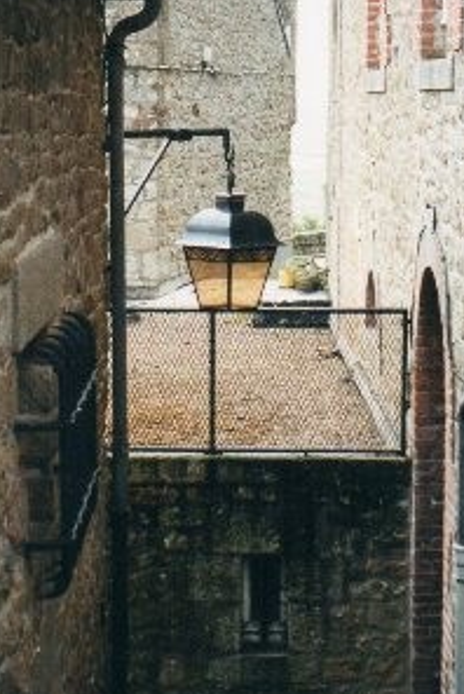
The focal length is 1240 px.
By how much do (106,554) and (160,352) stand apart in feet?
19.6

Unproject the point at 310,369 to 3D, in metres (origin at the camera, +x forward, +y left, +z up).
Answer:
(12.99, -0.82, -0.23)

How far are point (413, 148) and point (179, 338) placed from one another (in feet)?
18.9

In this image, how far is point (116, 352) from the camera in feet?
21.6

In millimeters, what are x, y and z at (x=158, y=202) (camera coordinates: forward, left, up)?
(17529, 1045, 2044)

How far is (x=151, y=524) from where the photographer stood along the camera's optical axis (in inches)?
355

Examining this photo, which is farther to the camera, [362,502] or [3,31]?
[362,502]

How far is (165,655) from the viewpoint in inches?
361

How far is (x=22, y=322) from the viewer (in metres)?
4.01

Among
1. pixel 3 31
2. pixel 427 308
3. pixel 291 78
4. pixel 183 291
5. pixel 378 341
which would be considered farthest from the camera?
pixel 291 78

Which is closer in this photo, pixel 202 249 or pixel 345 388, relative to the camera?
pixel 202 249

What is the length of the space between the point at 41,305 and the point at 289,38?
810 inches

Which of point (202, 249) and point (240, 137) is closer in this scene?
point (202, 249)

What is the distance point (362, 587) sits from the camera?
29.6 ft

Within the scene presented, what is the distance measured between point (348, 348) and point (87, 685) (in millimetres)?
7420

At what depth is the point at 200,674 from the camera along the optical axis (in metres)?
9.19

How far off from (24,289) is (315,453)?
5.16m

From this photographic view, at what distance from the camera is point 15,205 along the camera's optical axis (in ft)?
13.1

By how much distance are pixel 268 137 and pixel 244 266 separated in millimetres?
16663

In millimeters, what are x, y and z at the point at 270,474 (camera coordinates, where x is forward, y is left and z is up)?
(8967, -280, -921)

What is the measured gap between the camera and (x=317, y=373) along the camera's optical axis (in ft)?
41.7

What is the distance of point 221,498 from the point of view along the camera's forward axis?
9026 mm

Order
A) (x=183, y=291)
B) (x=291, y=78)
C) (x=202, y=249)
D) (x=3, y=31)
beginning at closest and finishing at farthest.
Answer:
(x=3, y=31) → (x=202, y=249) → (x=183, y=291) → (x=291, y=78)
